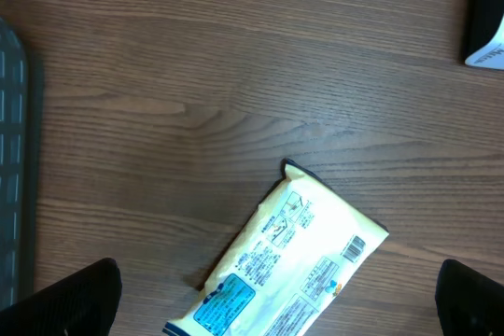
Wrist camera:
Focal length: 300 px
(1) From this vantage point, how far off is the snack packet at 287,266?
Solution: about 31.7 cm
(2) For alignment with the barcode at 356,247, would you move the gripper left or right?
Solution: right
(3) how far in front of the tool tip is the barcode at 356,247, along the approach
Solution: about 17.2 cm
(4) For alignment with the snack packet at 287,266, would you move the gripper left or right?
Solution: right
